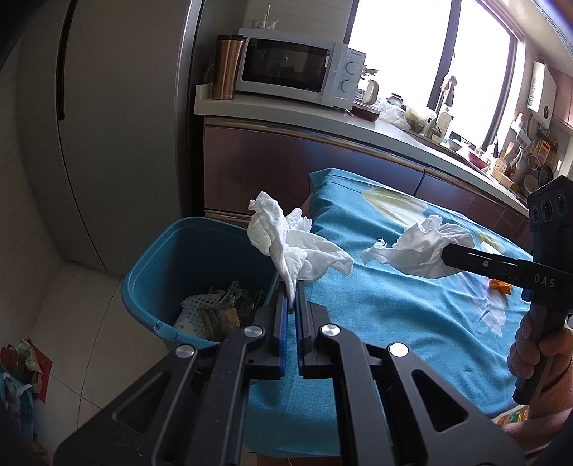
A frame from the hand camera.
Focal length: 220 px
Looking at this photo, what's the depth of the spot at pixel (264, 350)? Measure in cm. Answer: around 7.3 cm
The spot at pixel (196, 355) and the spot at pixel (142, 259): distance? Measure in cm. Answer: around 25.6 cm
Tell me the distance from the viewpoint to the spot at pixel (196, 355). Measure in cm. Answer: around 6.5 cm
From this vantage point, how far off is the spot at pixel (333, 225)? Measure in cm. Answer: around 30.3 cm
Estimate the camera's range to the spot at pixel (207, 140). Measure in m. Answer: around 0.568 m
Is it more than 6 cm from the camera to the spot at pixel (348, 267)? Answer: yes
